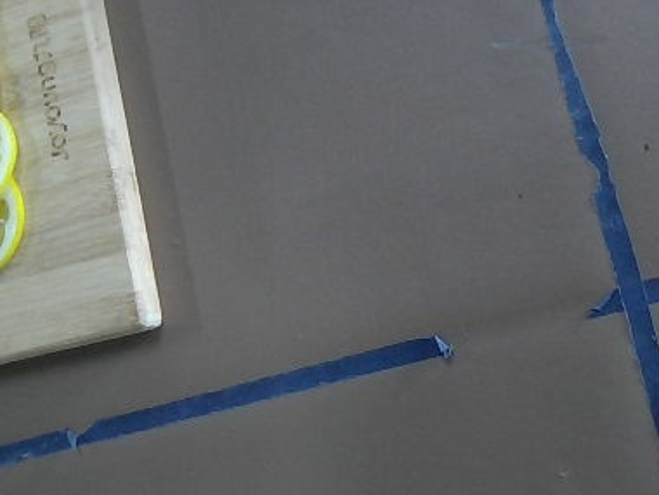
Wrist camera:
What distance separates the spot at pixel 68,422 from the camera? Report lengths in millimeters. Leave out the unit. 402
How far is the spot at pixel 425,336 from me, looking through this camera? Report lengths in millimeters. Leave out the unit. 347
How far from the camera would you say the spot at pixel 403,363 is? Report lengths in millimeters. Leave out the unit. 350
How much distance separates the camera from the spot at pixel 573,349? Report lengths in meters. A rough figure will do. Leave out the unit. 0.33
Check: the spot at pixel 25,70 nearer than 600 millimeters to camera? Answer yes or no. yes
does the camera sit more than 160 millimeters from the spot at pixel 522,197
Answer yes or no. yes
